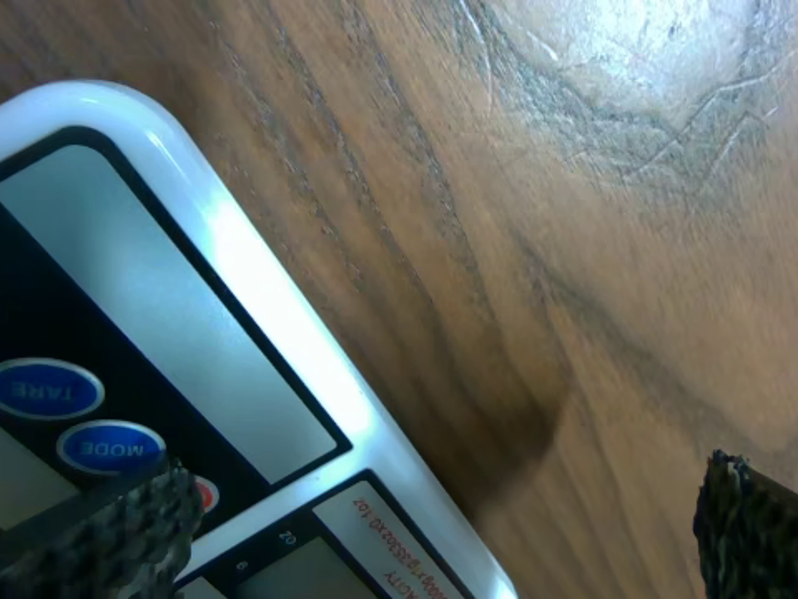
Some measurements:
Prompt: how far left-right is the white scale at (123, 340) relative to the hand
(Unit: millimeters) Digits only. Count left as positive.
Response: +51

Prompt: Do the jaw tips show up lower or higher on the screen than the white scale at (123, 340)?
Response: lower

